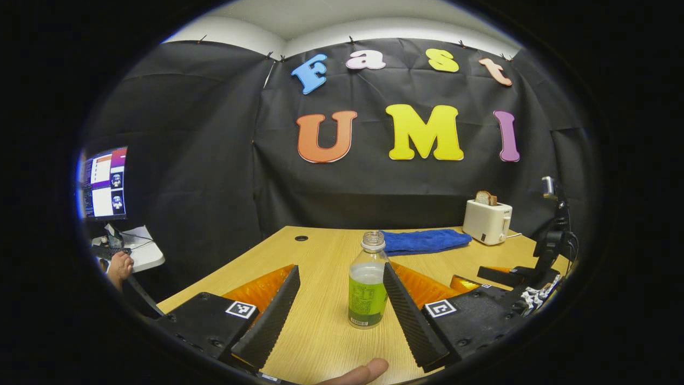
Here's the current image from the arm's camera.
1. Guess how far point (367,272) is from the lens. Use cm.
17 cm
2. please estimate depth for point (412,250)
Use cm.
45 cm
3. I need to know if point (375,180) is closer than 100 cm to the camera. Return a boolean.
true
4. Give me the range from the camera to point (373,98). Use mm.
676 mm
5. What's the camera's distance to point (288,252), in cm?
49 cm
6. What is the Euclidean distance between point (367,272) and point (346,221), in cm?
57 cm
